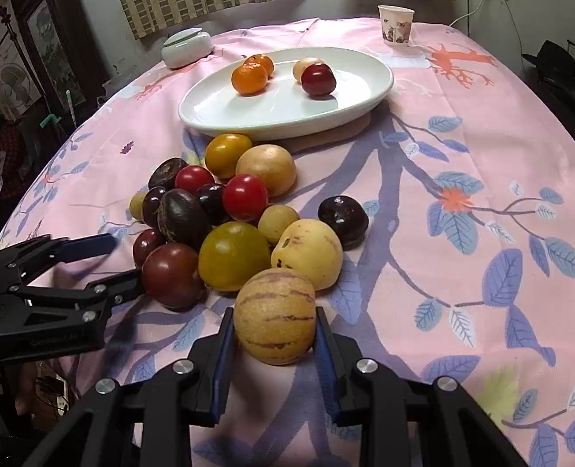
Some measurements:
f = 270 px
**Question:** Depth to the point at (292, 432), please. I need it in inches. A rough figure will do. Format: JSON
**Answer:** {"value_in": 4}

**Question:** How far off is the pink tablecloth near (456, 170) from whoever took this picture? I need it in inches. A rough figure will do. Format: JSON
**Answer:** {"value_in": 7}

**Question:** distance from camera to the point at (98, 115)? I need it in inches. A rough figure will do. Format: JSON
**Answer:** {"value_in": 18}

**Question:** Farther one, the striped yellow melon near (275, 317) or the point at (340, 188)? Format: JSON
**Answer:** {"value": "point at (340, 188)"}

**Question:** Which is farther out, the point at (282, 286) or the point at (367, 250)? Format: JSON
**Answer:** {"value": "point at (367, 250)"}

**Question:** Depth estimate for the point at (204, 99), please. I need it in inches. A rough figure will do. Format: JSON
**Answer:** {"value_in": 13}

